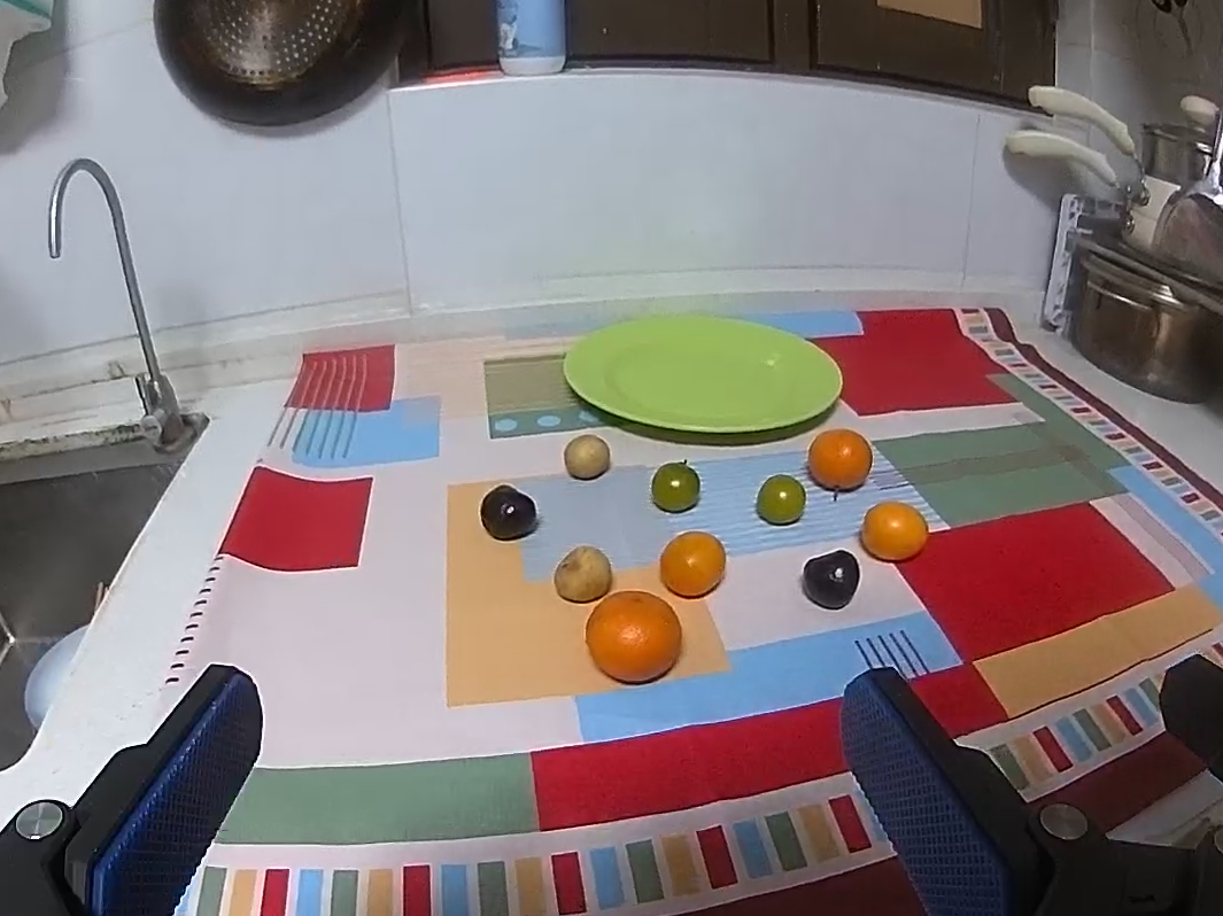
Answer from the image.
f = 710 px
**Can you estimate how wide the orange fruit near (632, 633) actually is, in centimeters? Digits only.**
4.1

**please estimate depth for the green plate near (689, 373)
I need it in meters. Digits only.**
0.567

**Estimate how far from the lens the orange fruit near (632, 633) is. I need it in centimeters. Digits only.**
28.6

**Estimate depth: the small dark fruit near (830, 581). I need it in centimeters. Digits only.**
32.2

